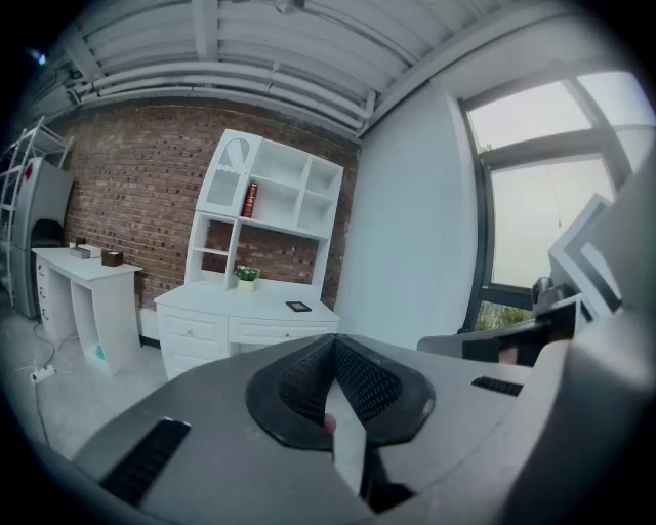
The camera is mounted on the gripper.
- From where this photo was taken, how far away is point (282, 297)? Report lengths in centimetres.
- About 108.9 centimetres.
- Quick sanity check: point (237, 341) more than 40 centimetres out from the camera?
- Yes
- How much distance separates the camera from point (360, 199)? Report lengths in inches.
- About 59.1 inches from the camera.
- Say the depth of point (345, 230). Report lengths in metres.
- Looks like 1.612 metres.
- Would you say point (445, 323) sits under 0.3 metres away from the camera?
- No
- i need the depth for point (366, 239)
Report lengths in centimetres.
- Approximately 132.1 centimetres.
